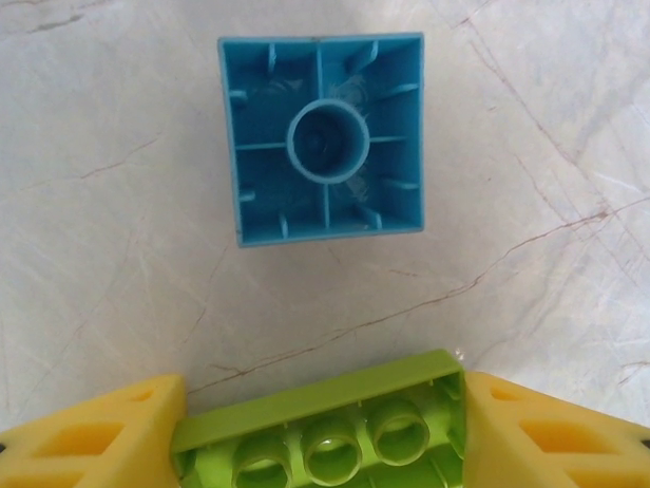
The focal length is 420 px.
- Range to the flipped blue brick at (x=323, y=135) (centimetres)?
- 8 cm
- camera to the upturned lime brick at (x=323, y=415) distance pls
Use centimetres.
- 9 cm
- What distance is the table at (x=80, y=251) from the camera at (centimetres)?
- 8 cm
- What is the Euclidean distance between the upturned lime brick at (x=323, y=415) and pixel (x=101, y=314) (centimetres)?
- 5 cm
